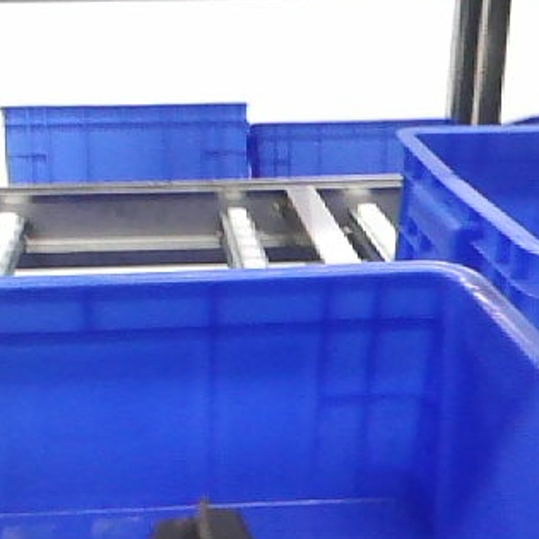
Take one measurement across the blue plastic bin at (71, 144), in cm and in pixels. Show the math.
Physical size ~ 36.6 cm
Opposite edges: (6, 145), (246, 140)
Apparent size = sqrt((246 - 6)**2 + (145 - 140)**2) = 240 px
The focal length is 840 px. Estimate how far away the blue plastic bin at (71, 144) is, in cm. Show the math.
Depth = focal length * physical size / apparent size = 840 * 36.6 / 240 = 128.1 cm
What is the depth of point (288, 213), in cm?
101.3
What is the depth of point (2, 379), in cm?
46.6
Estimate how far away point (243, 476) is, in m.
0.505
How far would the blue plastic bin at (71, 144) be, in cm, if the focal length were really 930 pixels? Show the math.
Depth = focal length * physical size / apparent size = 930 * 36.6 / 240 = 141.8 cm
